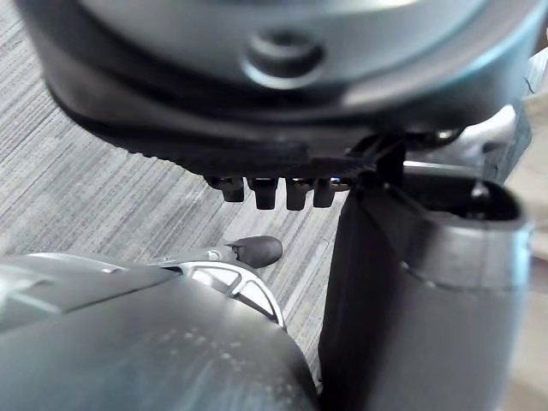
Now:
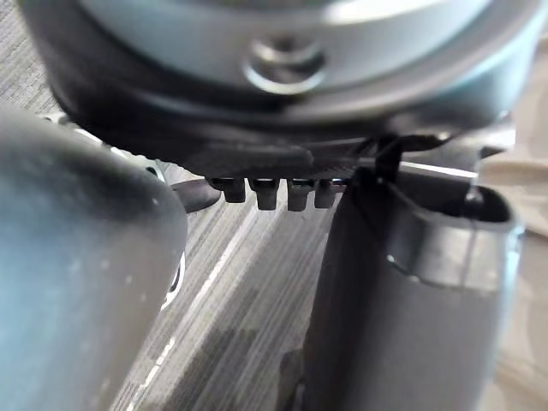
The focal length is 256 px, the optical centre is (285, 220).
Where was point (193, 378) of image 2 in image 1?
out of view
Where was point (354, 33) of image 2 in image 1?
moved
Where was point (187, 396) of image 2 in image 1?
out of view
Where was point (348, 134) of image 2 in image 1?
on the gripper
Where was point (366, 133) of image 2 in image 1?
on the gripper
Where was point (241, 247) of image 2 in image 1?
[300, 306]
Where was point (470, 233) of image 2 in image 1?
moved
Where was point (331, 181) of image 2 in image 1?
on the gripper
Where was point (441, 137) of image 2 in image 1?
moved
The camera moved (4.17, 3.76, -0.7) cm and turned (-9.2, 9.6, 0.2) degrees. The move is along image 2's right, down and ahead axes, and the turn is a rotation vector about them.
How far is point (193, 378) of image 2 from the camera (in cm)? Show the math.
Match in image 1: out of view, so can't triangulate
Depth by eye ≈ 62.9 cm
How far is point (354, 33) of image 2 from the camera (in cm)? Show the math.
Match in image 1: it moved, so can't triangulate
Depth by eye ≈ 4.1 cm
